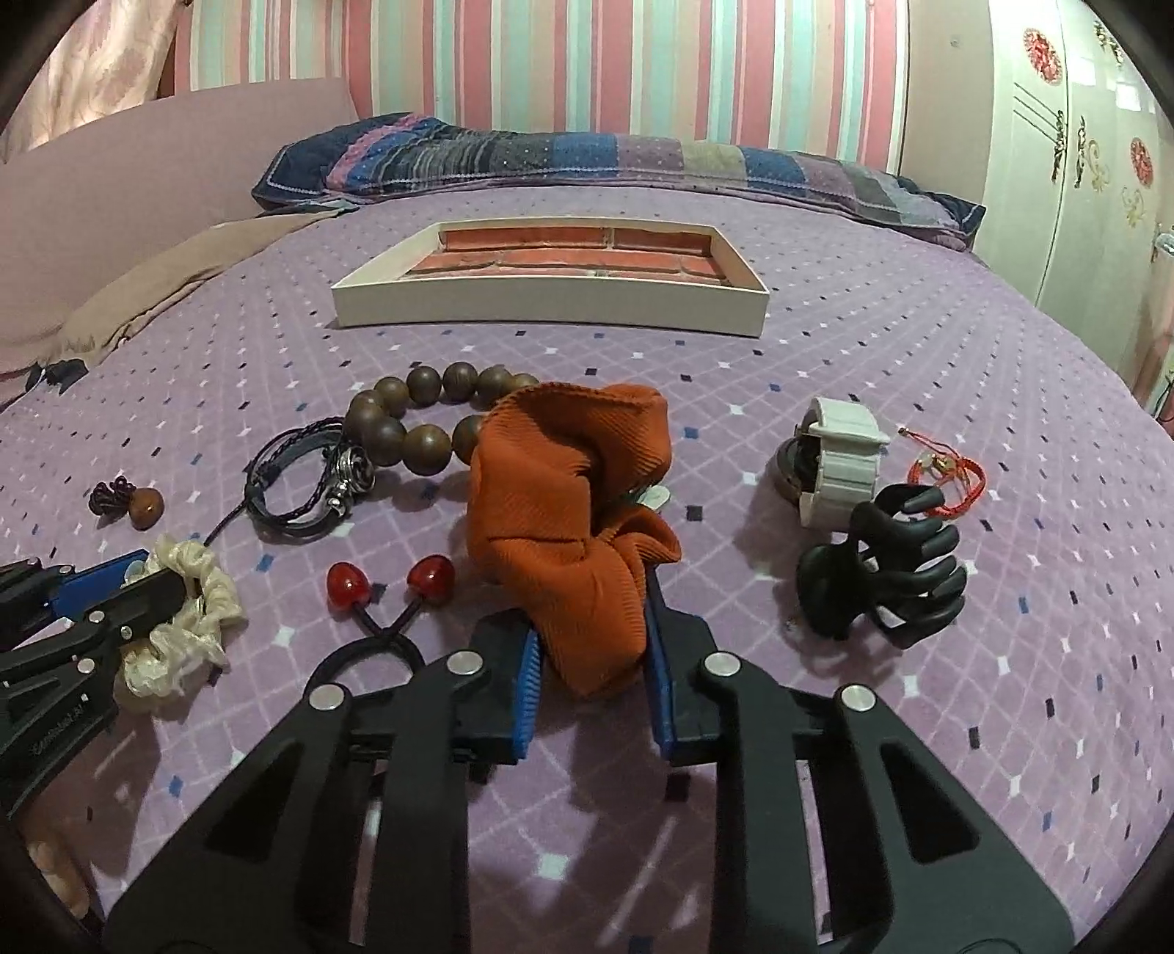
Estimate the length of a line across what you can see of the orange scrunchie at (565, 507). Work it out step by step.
Actual span: about 7.0 cm
Edge pixels: (558, 382), (588, 697)
Span in pixels = sqrt((588 - 558)^2 + (697 - 382)^2) = 316 px
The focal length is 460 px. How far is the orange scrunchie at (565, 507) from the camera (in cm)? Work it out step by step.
Depth = focal length * actual span / span in pixels = 460 * 7.0 / 316 = 10.2 cm
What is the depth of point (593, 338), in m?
0.284
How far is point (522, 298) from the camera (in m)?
0.296
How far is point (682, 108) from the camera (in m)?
1.271
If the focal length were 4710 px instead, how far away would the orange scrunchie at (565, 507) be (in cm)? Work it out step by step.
Depth = focal length * actual span / span in pixels = 4710 * 7.0 / 316 = 104.3 cm
